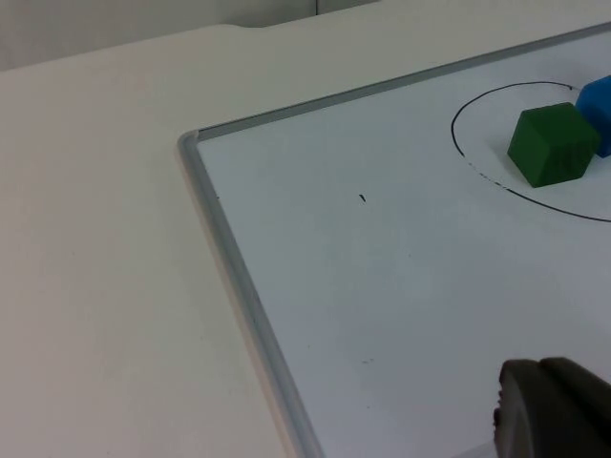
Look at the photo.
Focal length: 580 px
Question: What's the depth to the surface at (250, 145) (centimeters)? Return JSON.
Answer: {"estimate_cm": 57.7}

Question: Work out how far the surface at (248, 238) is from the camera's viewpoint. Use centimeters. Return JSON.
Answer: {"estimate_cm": 49.8}

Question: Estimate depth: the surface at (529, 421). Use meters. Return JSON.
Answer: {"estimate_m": 0.096}

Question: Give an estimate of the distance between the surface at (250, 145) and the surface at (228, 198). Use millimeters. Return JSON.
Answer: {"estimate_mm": 75}

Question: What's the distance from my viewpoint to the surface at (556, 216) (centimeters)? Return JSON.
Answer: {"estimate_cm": 50.5}

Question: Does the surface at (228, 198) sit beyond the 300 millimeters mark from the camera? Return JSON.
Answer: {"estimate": true}

